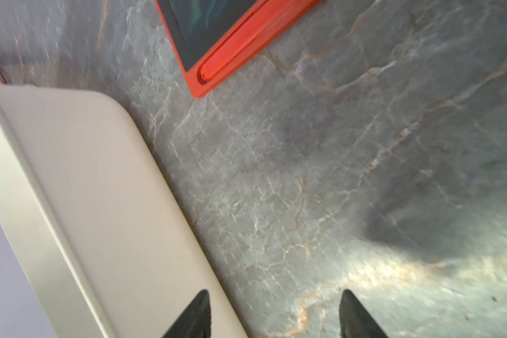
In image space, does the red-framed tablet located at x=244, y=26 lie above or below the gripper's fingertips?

above

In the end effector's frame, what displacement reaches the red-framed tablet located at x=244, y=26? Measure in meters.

left by 0.015, up by 0.100 and forward by 0.070

